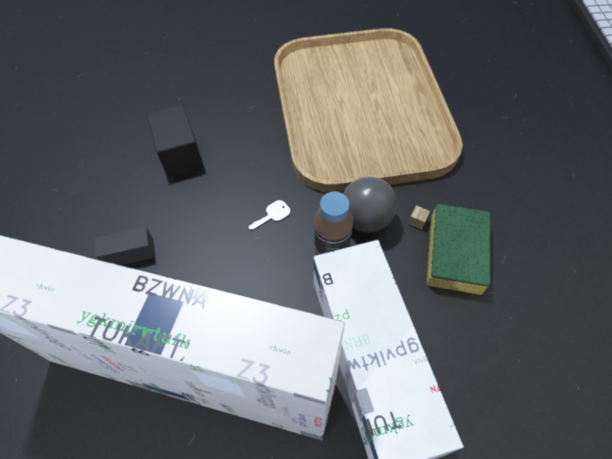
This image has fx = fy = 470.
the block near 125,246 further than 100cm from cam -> No
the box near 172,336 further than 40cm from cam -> No
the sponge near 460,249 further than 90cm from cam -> No
